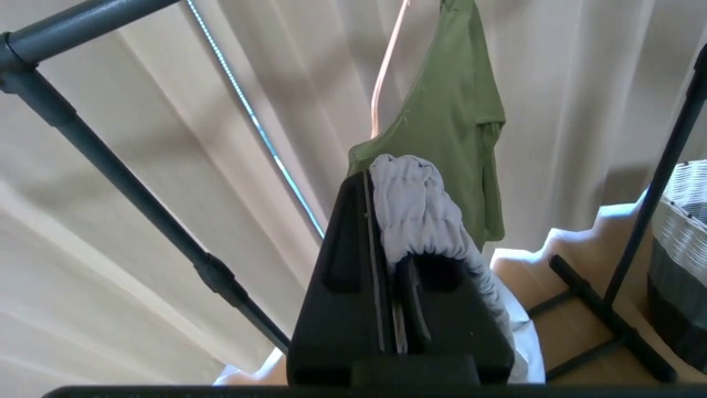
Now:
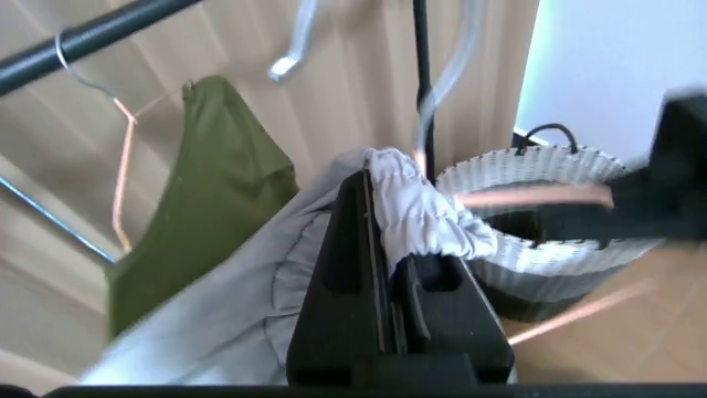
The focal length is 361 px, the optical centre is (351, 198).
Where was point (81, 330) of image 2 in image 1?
[253, 244]
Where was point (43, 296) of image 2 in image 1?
[235, 204]
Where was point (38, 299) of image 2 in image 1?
[231, 205]
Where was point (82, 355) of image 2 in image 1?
[249, 268]
